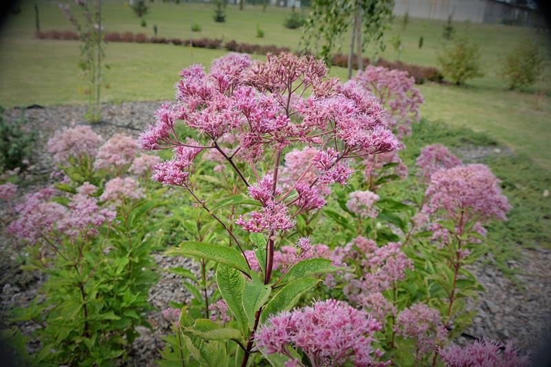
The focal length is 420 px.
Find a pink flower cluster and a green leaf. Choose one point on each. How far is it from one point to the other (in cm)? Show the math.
Pink flower cluster: pixel (270, 126), depth ≈ 32.9 cm
Green leaf: pixel (212, 254), depth ≈ 34.0 cm
Gap across the image ≈ 11.2 cm
Depth gap = 34.0 - 32.9 = 1.1 cm
Straight-line distance = √(gap across the image² + depth gap²) = √(11.2² + 1.1²) = 11.3 cm
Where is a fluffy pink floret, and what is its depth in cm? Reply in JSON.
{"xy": [467, 194], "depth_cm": 56.6}
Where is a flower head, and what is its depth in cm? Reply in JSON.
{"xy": [322, 334], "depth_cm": 29.7}
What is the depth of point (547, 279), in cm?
77.5
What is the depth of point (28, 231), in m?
0.544
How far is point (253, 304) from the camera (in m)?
0.325
